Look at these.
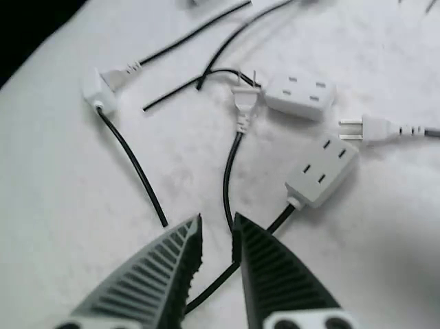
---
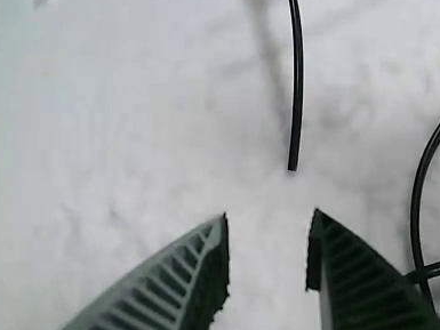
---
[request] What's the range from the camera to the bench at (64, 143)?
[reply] 0.251 meters
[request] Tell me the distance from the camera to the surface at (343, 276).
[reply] 0.109 meters
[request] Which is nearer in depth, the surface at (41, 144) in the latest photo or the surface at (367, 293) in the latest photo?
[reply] the surface at (367, 293) in the latest photo
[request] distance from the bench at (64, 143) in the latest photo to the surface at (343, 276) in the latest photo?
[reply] 0.176 meters
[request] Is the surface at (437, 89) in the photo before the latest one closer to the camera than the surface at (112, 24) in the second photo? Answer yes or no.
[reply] yes
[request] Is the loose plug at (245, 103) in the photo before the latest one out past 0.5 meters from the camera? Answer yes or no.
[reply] no
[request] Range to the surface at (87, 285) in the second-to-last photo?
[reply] 0.248 meters
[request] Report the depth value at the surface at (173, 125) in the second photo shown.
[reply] 0.236 meters
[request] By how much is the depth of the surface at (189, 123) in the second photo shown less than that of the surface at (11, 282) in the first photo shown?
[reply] 0.039 meters
